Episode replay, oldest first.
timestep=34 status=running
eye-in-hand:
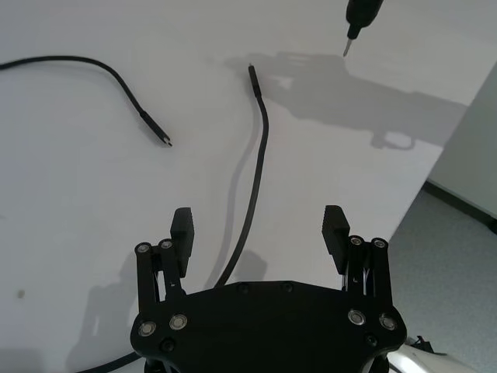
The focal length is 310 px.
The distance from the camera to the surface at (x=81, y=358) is 0.197 metres.
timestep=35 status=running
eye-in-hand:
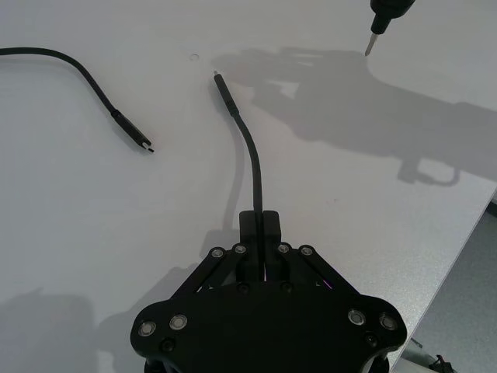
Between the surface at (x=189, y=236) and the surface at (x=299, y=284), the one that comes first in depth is the surface at (x=299, y=284).
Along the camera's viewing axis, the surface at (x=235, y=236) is 0.209 metres out.
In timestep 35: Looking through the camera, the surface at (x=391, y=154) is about 0.242 metres away.
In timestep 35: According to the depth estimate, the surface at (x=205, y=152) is 0.241 metres from the camera.
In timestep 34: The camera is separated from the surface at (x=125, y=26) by 0.374 metres.
